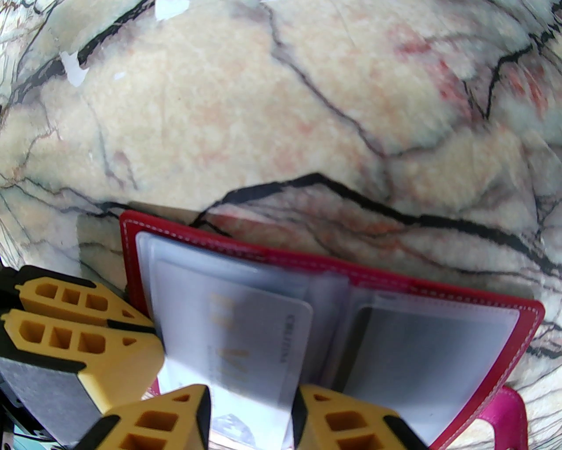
the card holder at x=131, y=246 sideways distance from gripper (m)	left 0.05
gripper approach distance the card holder at x=131, y=246 (m)	0.03
